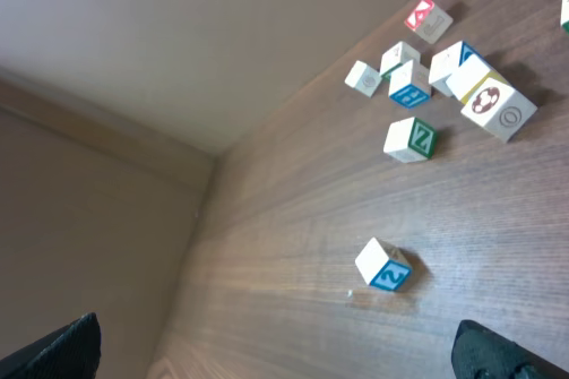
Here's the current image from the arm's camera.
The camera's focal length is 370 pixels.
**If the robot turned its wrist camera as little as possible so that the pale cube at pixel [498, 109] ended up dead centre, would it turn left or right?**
right

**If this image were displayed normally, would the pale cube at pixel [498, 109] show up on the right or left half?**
right

